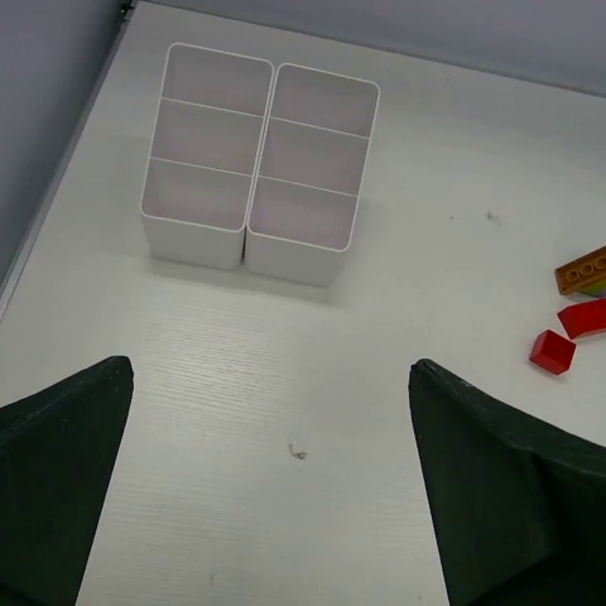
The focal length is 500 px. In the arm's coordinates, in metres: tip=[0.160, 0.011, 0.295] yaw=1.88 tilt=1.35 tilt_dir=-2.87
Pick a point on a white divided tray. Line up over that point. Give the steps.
White divided tray: pixel (210, 208)
Where the gripper would land: (233, 488)
Gap right in the picture: about -0.036 m
Gap up in the picture: about 0.254 m
Picture right, in the arm's axes = (cos(yaw), sin(yaw)) = (cos(1.88), sin(1.88)) = (-0.304, 0.953)
Picture up, in the arm's axes = (-sin(yaw), cos(yaw)) = (-0.953, -0.304)
Move = gap right * picture right + gap up * picture up = -0.036 * (-0.304, 0.953) + 0.254 * (-0.953, -0.304) = (-0.231, -0.112) m
Goal = tip + move = (0.160, 0.011) + (-0.231, -0.112) = (-0.071, -0.101) m
Length of the move = sqrt((-0.231)^2 + (-0.112)^2) = 0.257 m
Lined up to begin with (within 0.02 m)? 0.257 >= 0.02, so no
